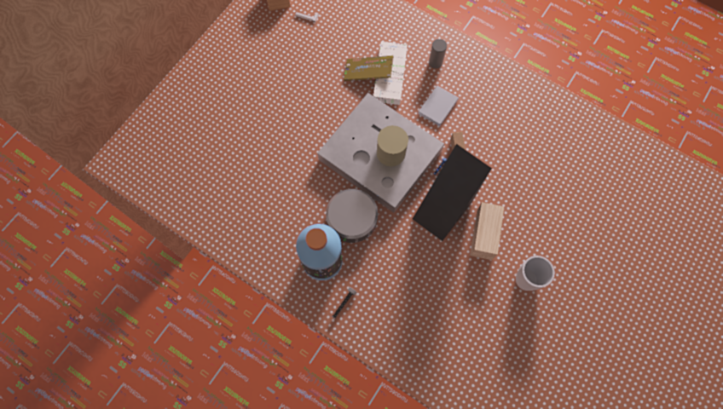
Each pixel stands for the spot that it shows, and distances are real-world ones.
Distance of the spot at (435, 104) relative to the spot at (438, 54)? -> 8.8 cm.
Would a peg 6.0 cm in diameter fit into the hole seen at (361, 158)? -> No.
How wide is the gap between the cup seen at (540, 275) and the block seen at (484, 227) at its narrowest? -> 4.0 cm.
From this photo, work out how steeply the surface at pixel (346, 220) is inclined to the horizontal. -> 0 degrees.
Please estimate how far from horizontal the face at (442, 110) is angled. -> 1 degree.
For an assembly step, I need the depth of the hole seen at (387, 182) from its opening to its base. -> 0.8 cm.
